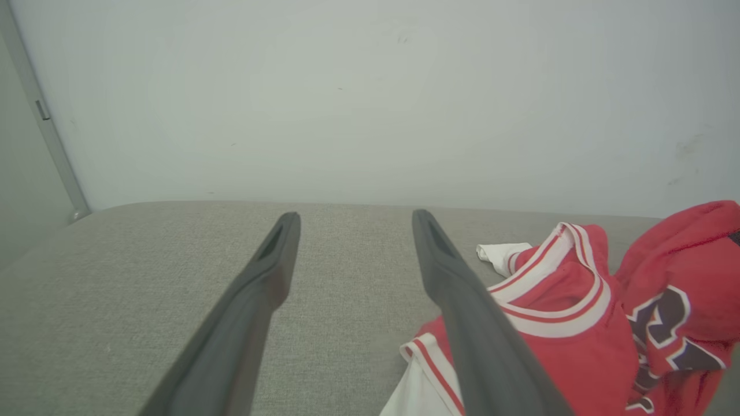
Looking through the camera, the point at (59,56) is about 47 centimeters away.
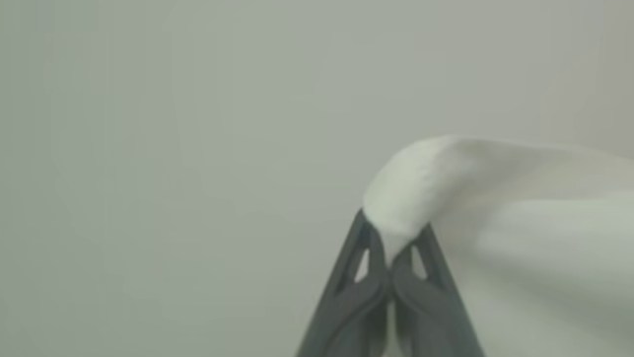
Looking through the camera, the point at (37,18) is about 36 centimeters away.
